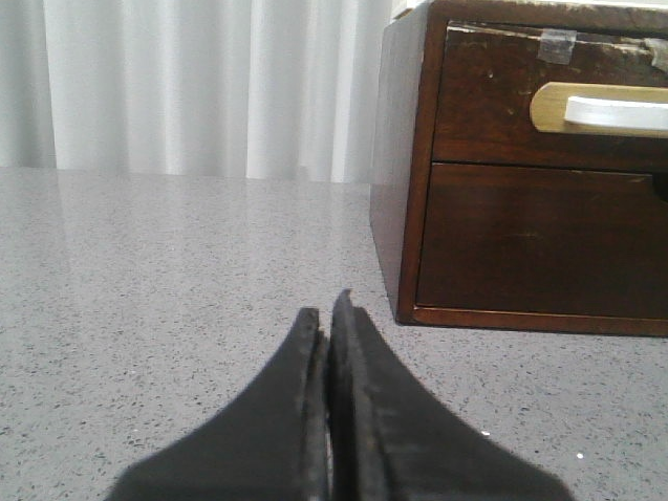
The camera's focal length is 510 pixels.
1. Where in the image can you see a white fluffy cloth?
No white fluffy cloth in view.
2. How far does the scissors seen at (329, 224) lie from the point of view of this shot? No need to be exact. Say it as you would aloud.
Not in the image.
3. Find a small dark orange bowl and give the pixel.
Not in frame.
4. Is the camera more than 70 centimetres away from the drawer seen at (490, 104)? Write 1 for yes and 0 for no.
0
